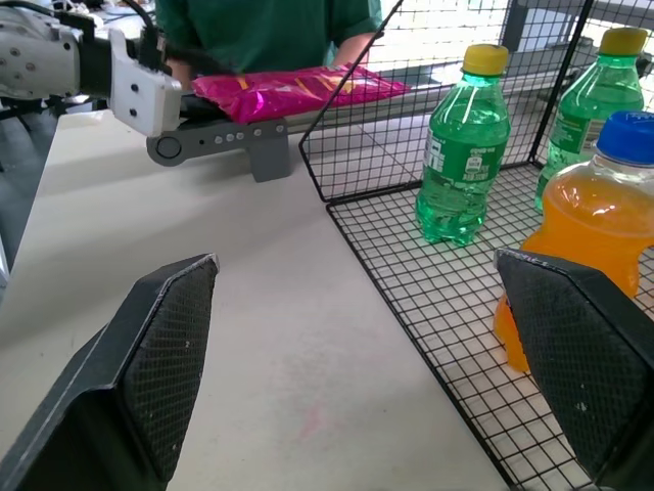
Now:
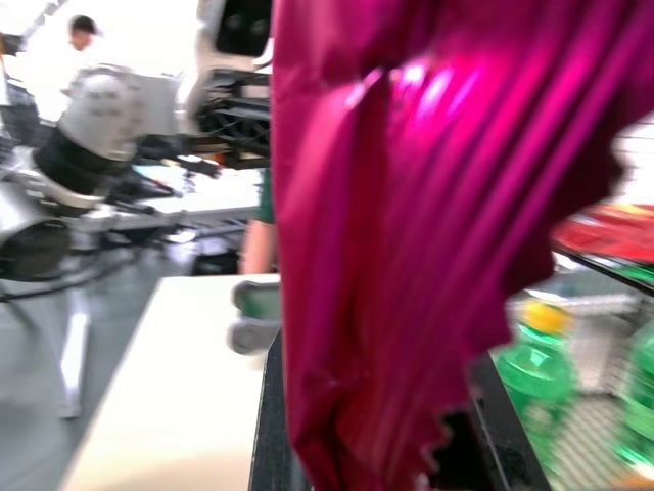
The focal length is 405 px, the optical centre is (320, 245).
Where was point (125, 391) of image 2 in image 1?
[44, 222]
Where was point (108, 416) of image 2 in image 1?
[31, 246]
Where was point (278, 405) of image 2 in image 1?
on the gripper
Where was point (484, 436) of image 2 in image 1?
on the gripper
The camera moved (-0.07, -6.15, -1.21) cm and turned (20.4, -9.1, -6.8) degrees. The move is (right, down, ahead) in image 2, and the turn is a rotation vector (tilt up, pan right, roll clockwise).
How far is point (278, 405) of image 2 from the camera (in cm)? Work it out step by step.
In image 1: it moves with the camera, so can't triangulate
Depth by eye: about 6.7 cm
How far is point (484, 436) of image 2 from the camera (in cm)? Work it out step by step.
In image 1: it moves with the camera, so can't triangulate
Depth by eye: about 6.1 cm
